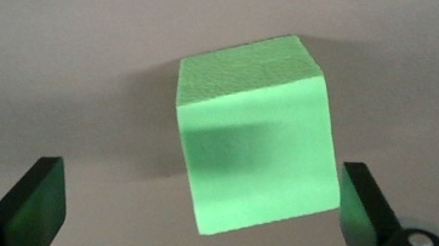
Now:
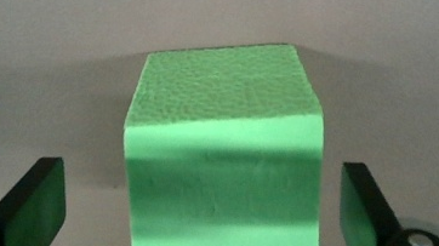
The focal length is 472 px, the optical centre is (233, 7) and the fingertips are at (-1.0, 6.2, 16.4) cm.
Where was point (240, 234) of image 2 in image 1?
[275, 181]
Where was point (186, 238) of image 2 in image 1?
[234, 190]
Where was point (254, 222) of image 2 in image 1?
[284, 170]
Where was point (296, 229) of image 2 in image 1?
[318, 170]
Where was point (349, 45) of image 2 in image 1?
[343, 28]
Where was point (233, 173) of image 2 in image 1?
[263, 131]
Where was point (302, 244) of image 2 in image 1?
[324, 182]
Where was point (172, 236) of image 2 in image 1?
[224, 190]
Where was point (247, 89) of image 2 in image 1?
[264, 69]
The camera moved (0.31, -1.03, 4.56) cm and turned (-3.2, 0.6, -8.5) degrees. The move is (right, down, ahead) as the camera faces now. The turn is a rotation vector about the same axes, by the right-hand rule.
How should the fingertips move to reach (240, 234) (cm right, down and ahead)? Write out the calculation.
Same point in image 1: (275, 181)
Lens distortion: small
With the camera's turn undone = (275, 181) rotated by (3.2, -0.6, 8.5) degrees = (246, 155)
Parallax in y = 155 - 234 = -79 px
Pixels from centre = 155 - 7 = 148 px
Depth = (focal length × move down - pixels from centre × move ahead) / parallax = (472 × (-1.03) - 148 × 4.56) / (-79) = (-486.16 - 674.88) / (-79) = -1161.04 / (-79) = 14.7 cm
Right of the camera = (x - centre x) × depth / focal length = (240 - 233) × 14.7 / 472 = 0.2 cm
Down from the camera = (y - centre y) × depth / focal length = (234 - 7) × 14.7 / 472 = 7.1 cm
Offset = (right, down, depth) - fingertips = (0.2, 7.1, 14.7) - (-1.0, 6.2, 16.4) = (1.2, 0.9, -1.7) cm
Between the fingers? yes
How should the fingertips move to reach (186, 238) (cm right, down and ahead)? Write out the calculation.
Same point in image 1: (234, 190)
Lens distortion: small
With the camera's turn undone = (234, 190) rotated by (3.2, -0.6, 8.5) degrees = (204, 158)
Parallax in y = 158 - 238 = -80 px
Pixels from centre = 158 - 7 = 151 px
Depth = (focal length × move down - pixels from centre × move ahead) / parallax = (472 × (-1.03) - 151 × 4.56) / (-80) = (-486.16 - 688.56) / (-80) = -1174.72 / (-80) = 14.7 cm
Right of the camera = (x - centre x) × depth / focal length = (186 - 233) × 14.7 / 472 = -1.5 cm
Down from the camera = (y - centre y) × depth / focal length = (238 - 7) × 14.7 / 472 = 7.2 cm
Offset = (right, down, depth) - fingertips = (-1.5, 7.2, 14.7) - (-1.0, 6.2, 16.4) = (-0.5, 1.0, -1.7) cm
Between the fingers? yes
